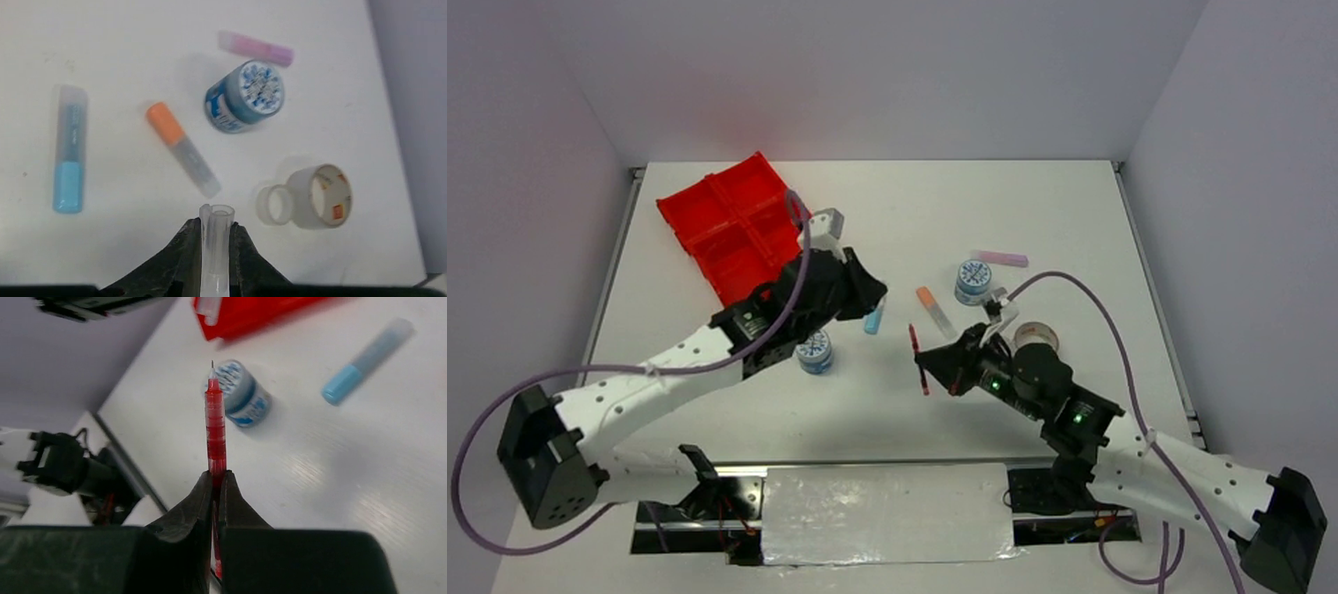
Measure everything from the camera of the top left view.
<question>What does the light-blue stick at pixel <67, 159> measure across? A rough figure will do. Reply in plain English.</question>
<answer>Roughly 25 millimeters.</answer>
<question>What does the orange-tipped stick at pixel <182, 146> measure across? A rough figure will do. Reply in plain English.</question>
<answer>Roughly 24 millimeters.</answer>
<question>What is the maximum extent of the light-blue stick at pixel <67, 159>? A rough figure will do. Reply in plain English.</question>
<answer>119 millimeters.</answer>
<question>how long is the orange-tipped stick at pixel <182, 146>
A rough figure will do. Reply in plain English.</question>
<answer>Roughly 119 millimeters.</answer>
